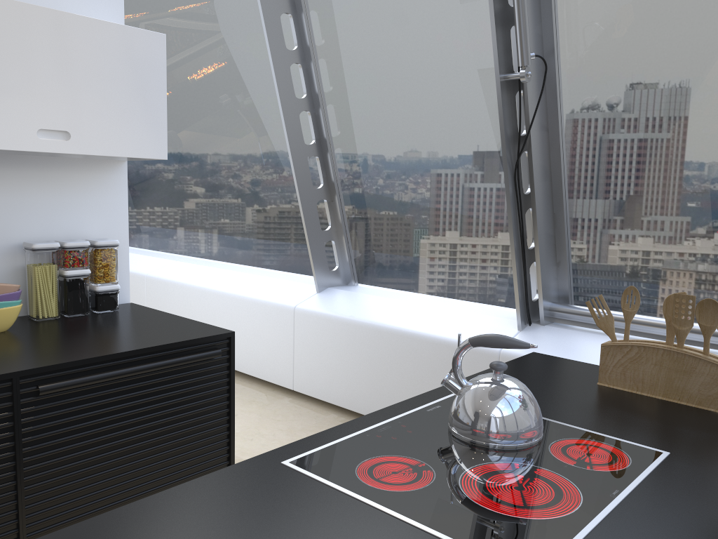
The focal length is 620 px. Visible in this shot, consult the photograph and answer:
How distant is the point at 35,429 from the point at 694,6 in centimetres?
287

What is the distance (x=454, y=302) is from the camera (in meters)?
3.88

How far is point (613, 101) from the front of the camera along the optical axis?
285 centimetres

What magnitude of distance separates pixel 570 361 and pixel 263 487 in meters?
1.30

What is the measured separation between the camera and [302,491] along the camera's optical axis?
1153 millimetres

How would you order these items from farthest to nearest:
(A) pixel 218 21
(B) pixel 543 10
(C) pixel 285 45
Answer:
(A) pixel 218 21, (C) pixel 285 45, (B) pixel 543 10

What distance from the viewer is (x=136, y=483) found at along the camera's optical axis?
218 centimetres

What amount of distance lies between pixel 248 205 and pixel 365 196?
1.29m

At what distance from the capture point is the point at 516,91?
2969 mm

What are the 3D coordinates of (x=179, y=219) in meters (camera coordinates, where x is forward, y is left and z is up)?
(5.77, 1.67, 0.47)

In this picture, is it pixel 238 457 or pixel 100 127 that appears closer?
pixel 100 127

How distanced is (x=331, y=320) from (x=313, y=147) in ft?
3.76

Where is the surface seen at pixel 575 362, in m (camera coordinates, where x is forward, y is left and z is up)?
(2.10, -0.73, -0.31)

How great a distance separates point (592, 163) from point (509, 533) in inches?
93.5

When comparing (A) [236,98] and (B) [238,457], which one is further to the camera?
(A) [236,98]

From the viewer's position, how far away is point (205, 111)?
4.92 metres

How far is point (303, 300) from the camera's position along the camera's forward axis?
4224mm

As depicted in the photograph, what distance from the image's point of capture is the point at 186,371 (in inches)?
90.0

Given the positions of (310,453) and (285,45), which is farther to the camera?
(285,45)

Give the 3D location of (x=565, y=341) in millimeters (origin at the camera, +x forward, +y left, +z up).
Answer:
(3090, -1026, -357)

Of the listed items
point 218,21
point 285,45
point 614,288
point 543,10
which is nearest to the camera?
point 543,10

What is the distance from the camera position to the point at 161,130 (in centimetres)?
262

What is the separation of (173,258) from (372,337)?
2.85m
